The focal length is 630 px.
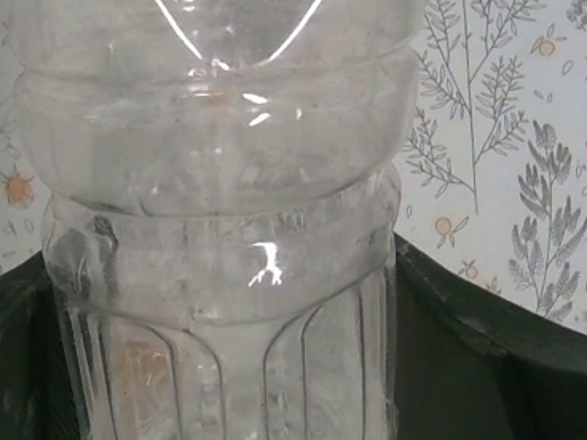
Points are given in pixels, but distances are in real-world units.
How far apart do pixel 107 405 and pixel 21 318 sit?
0.020 metres

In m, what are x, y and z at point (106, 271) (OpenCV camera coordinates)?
(-0.026, 0.007, 0.084)

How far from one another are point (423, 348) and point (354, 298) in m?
0.019

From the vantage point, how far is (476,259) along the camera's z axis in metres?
0.342

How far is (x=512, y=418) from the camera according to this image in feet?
0.232

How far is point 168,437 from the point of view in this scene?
0.084 meters

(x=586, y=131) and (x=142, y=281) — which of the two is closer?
(x=142, y=281)

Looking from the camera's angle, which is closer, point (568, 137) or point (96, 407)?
point (96, 407)

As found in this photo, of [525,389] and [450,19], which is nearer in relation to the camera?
[525,389]

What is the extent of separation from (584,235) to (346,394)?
11.14 inches

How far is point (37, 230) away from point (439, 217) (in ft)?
0.760

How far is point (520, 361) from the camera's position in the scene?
7.2cm

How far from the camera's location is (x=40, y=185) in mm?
362

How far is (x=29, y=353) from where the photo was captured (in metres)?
0.094

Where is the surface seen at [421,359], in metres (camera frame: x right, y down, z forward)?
(0.020, 0.022, 0.106)

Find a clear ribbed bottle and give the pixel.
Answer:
[224, 91]

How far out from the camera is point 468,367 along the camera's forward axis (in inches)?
3.30

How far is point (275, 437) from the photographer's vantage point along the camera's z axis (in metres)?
0.088
